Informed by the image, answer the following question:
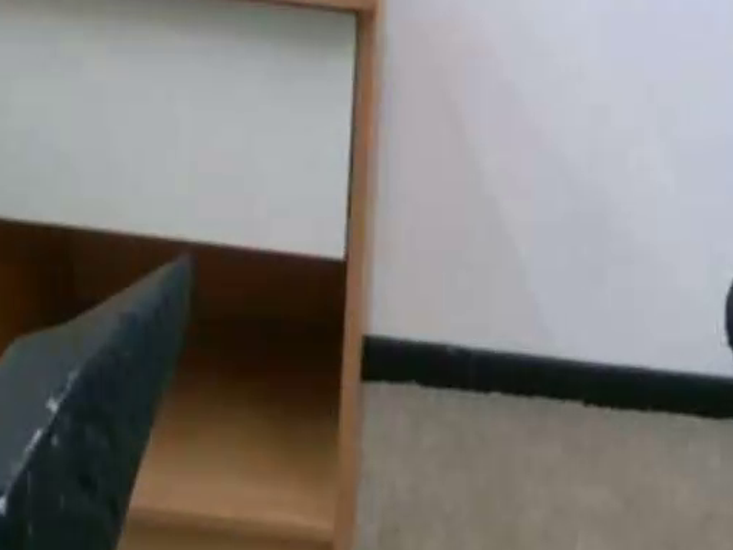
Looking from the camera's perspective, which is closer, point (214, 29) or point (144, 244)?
point (214, 29)

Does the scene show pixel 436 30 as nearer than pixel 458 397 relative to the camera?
Yes

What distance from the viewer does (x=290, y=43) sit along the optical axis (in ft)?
1.692

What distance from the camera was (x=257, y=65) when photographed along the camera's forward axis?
522mm

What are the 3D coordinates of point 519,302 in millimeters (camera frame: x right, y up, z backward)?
(207, -27, -931)

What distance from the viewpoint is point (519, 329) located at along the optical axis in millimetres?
944

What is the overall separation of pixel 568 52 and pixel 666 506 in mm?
428

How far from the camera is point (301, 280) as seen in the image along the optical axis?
36.96 inches

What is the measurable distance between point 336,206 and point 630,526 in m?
0.485

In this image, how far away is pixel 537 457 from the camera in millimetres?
874

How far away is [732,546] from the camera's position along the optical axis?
0.779 meters

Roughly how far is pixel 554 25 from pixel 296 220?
1.408 ft

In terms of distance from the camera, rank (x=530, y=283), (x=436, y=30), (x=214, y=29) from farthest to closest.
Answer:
1. (x=530, y=283)
2. (x=436, y=30)
3. (x=214, y=29)

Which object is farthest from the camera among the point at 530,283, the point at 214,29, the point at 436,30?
the point at 530,283

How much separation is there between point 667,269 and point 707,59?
0.206m

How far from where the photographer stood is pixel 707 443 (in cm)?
92.2

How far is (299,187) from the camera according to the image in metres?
0.551

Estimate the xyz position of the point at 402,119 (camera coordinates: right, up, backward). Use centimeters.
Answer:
(4.6, 14.4, -86.9)

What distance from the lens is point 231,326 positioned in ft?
2.972

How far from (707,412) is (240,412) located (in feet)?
2.127

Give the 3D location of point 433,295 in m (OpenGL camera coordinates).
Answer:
(0.092, -0.020, -0.936)

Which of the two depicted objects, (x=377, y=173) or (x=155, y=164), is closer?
(x=155, y=164)

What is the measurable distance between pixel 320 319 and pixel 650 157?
0.453m
